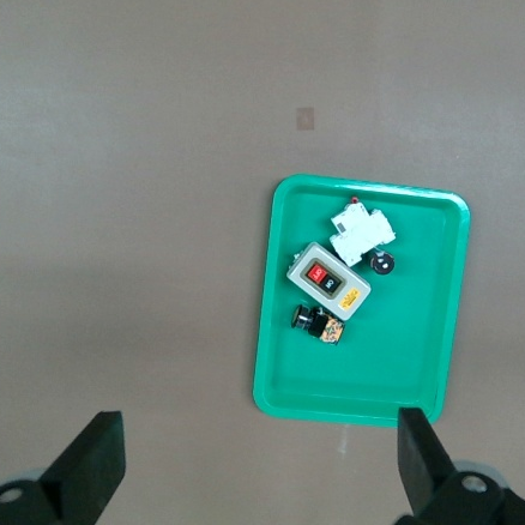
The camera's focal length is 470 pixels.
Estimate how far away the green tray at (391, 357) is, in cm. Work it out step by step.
Real size ≈ 32.7 cm
Edge pixels: (347, 422), (374, 183)
Size in pixels = sqrt((374 - 347)^2 + (422 - 183)^2) = 241 px
Distance = focal length * real size / size in pixels = 470 * 32.7 / 241 = 63.8 cm
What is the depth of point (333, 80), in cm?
61.7
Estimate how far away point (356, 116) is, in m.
0.623
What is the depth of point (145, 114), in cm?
61.3
